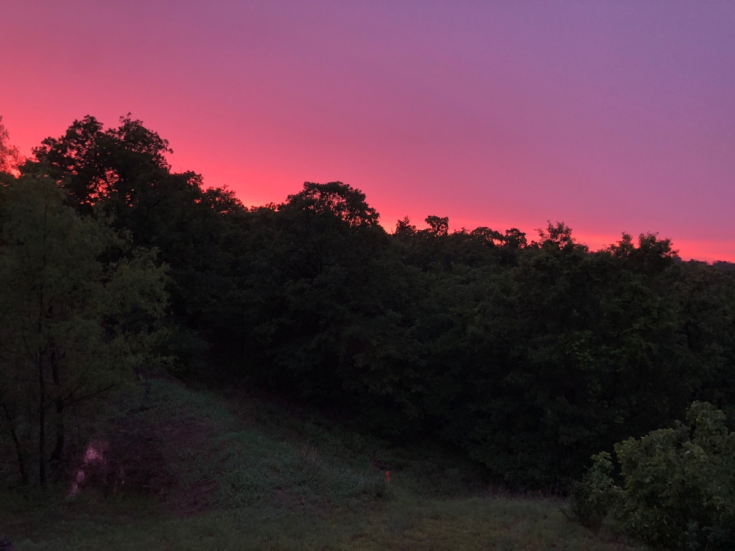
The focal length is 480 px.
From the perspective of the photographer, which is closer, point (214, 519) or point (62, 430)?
point (214, 519)

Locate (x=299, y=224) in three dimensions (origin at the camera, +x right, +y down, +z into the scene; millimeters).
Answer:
(-4274, -3162, 29766)

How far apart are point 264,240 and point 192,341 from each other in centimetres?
958

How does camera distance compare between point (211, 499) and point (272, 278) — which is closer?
point (211, 499)

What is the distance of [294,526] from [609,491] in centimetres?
769

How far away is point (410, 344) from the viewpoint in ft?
94.2

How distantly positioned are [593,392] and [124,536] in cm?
1923

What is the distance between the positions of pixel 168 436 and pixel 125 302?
6285mm

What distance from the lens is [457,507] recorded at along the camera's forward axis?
45.5 feet

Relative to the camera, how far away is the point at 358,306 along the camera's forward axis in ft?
97.3

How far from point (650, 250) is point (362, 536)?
19.1m

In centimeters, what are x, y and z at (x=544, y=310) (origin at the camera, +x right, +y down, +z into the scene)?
(867, 173, 2333)

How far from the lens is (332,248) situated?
96.7 feet

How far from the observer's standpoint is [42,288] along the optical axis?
12656 millimetres

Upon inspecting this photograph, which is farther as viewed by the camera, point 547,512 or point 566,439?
point 566,439

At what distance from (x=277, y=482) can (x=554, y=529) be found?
8115 millimetres

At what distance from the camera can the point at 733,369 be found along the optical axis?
27578 mm

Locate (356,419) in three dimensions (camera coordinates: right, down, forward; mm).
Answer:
(-676, 9064, 30016)

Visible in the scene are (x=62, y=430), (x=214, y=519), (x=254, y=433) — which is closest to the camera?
(x=214, y=519)

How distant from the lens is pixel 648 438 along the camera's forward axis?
10.9 m

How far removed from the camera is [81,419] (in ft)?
50.3

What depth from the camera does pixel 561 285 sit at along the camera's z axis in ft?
71.3

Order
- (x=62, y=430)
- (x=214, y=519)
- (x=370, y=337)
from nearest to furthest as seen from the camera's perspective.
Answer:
1. (x=214, y=519)
2. (x=62, y=430)
3. (x=370, y=337)
